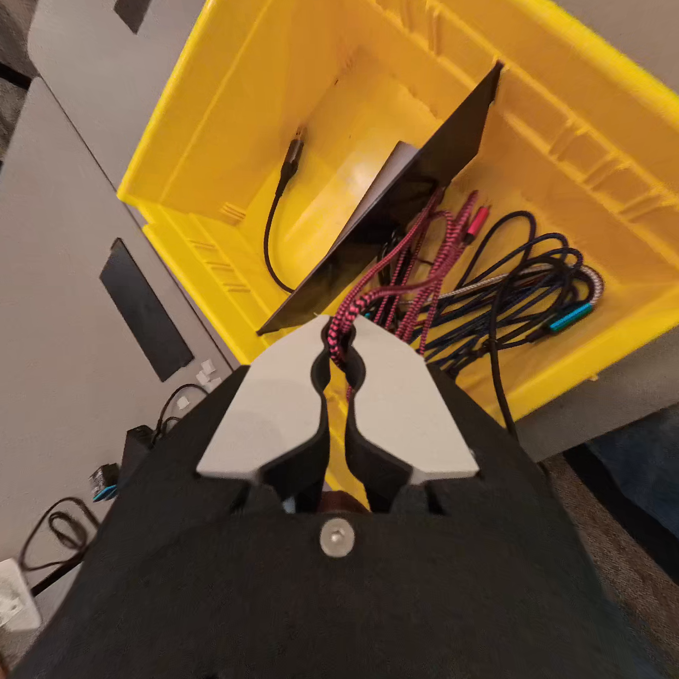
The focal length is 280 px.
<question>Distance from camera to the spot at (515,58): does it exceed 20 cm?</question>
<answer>No.</answer>
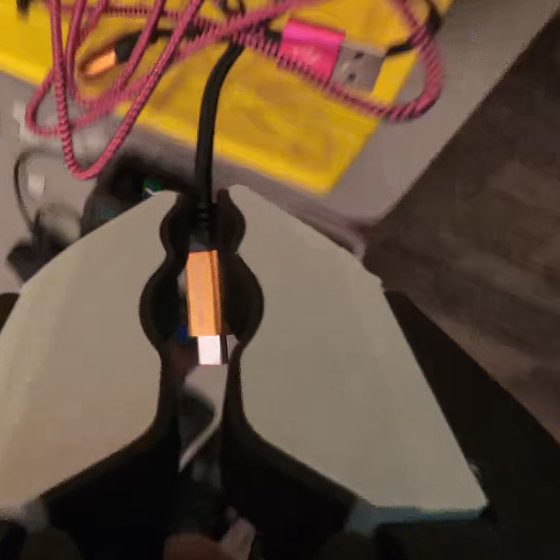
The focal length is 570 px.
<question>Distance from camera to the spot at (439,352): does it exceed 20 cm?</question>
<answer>No.</answer>
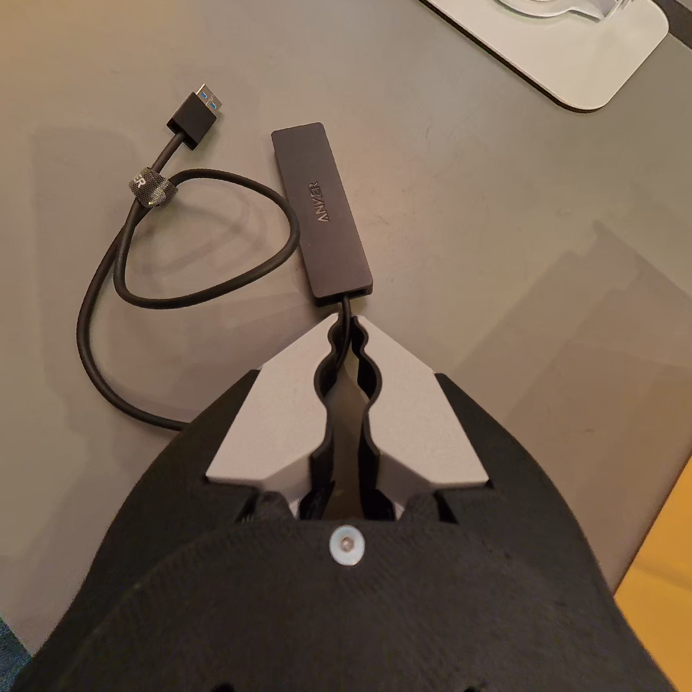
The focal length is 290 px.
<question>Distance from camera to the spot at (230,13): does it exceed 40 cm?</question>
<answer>No.</answer>
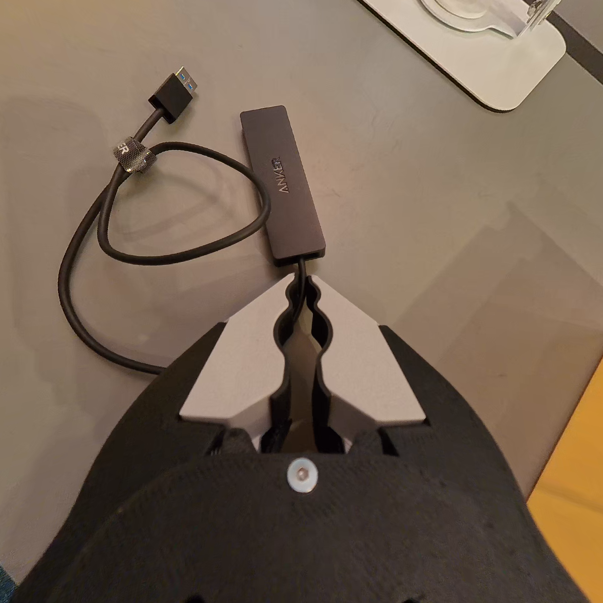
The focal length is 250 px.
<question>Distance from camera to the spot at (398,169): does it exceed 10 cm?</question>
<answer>Yes.</answer>
